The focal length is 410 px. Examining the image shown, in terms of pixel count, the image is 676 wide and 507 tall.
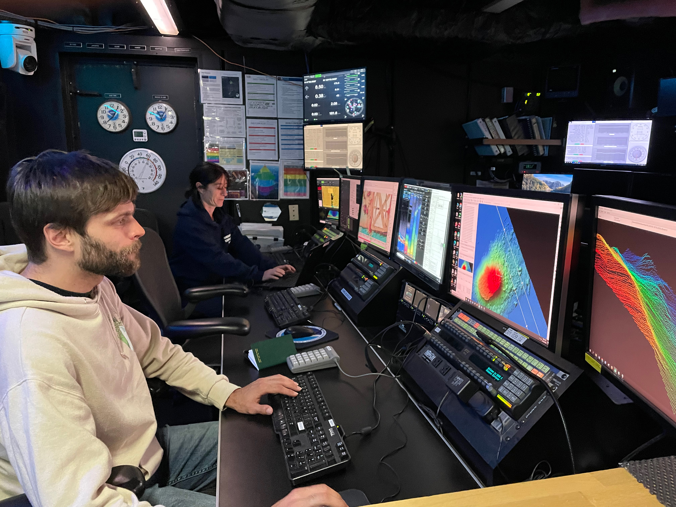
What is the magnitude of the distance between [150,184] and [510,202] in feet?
11.2

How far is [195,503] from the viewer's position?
1076 millimetres

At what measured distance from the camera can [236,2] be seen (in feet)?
7.94

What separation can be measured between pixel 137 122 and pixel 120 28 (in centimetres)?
73

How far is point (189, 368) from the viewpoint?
1390 mm

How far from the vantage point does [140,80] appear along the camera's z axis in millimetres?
3543

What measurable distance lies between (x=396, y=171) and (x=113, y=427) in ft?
11.2

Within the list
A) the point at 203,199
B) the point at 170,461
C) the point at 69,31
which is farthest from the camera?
the point at 69,31

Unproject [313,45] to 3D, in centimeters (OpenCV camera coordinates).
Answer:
(-20, -167, 329)

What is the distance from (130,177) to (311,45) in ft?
8.74

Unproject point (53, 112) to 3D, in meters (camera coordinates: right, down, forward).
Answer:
(-2.36, -1.17, 3.40)

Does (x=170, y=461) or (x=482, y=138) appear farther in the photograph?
(x=482, y=138)

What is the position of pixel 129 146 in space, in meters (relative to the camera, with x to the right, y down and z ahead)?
(-1.83, -0.94, 3.60)

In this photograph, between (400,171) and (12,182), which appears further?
(400,171)

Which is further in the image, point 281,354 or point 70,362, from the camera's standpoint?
point 281,354

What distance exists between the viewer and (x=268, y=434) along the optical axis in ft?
3.52

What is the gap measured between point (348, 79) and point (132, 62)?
1875mm

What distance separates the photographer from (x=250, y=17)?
2.62 meters

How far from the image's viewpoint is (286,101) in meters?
3.73

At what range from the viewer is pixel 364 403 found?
3.89 feet

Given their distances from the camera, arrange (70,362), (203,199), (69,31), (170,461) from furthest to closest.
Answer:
1. (69,31)
2. (203,199)
3. (170,461)
4. (70,362)

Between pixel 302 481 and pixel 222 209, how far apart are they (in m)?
2.59

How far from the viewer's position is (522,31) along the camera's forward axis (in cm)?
342
